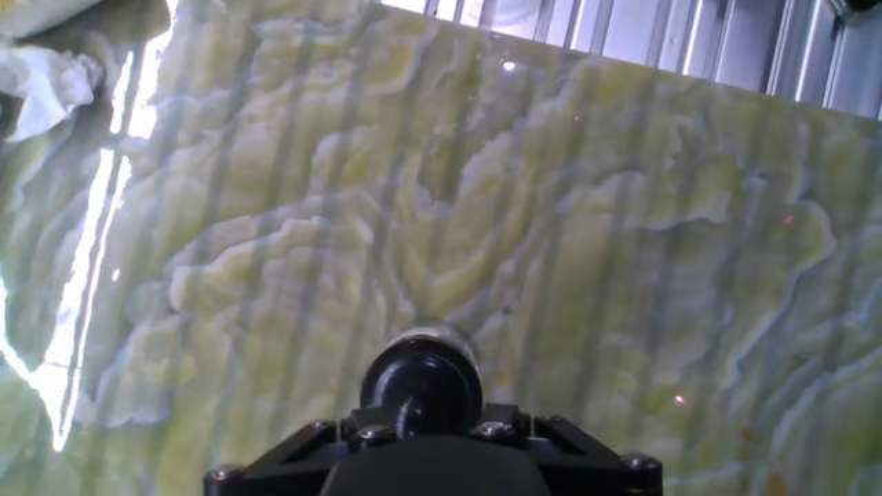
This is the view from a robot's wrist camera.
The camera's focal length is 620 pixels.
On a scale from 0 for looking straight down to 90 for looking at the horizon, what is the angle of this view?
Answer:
2 deg
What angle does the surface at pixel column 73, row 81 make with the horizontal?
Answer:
29 deg
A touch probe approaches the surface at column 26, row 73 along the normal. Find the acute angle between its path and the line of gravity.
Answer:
12 deg
